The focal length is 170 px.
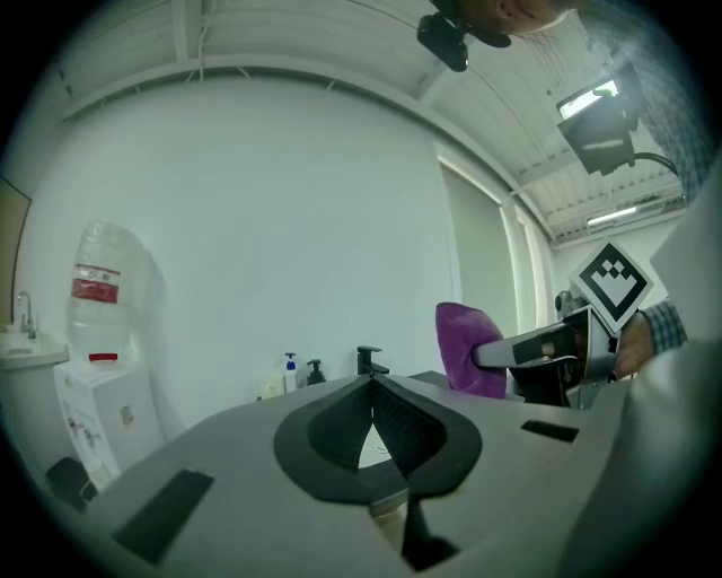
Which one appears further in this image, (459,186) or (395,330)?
(459,186)

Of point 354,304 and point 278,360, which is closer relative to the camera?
point 278,360

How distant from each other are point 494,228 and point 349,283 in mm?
2187

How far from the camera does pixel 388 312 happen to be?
0.788 metres

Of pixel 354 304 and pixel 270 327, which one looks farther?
pixel 354 304

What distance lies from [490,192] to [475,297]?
1567 millimetres

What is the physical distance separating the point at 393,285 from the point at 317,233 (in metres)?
0.423

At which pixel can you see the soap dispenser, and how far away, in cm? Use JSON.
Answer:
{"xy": [316, 371], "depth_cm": 59.3}

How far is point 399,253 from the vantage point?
859 mm

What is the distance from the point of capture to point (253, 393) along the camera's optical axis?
0.516 m

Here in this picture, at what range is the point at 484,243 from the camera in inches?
63.55

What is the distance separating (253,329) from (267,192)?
572 millimetres

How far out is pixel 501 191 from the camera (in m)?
1.787

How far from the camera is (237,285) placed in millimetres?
547

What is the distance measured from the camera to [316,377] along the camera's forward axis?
585 mm

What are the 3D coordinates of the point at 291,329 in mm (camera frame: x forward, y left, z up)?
(610, 273, -153)

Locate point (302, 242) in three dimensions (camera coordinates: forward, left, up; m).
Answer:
(0.668, 0.250, 0.193)

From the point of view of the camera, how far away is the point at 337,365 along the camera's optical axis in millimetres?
661
